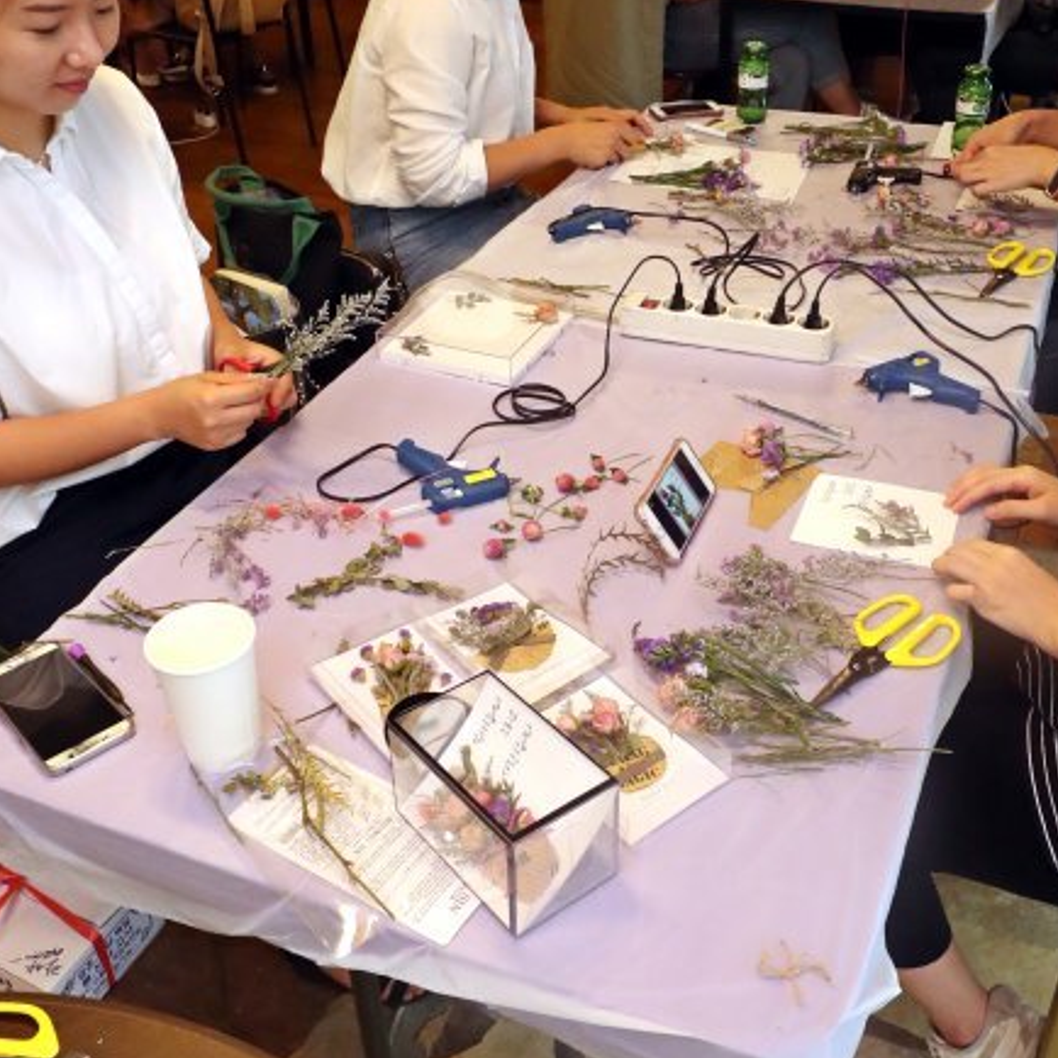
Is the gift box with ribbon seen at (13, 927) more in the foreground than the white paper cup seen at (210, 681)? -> no
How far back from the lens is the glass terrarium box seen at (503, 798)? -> Its depth is about 36.2 inches.
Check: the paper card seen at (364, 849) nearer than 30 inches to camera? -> no
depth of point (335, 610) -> Its depth is about 46.3 inches.
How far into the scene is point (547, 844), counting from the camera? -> About 35.4 inches from the camera.
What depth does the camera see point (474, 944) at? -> It's roughly 36.4 inches from the lens.
